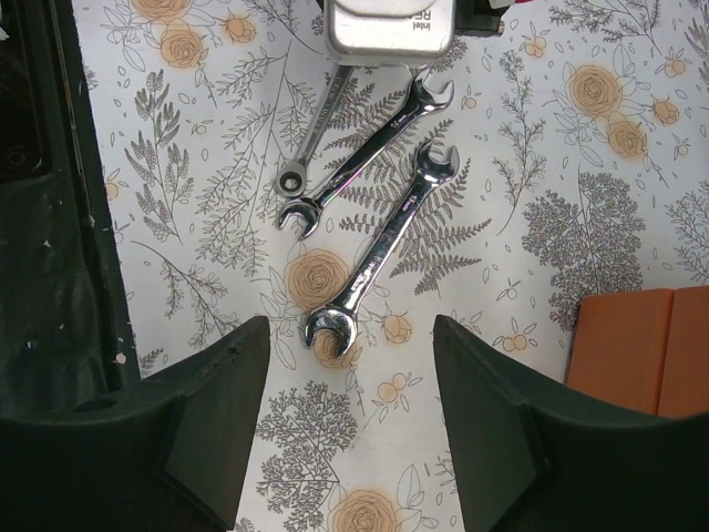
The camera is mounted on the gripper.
1. Someone sees this photo directly on a screen. Which half, right or left, should they look at to find the part of the orange box located at x=616, y=366?
right
2. Sweeping your eyes across from the left edge, would the orange box located at x=616, y=366 be seen before or after the midpoint?
after
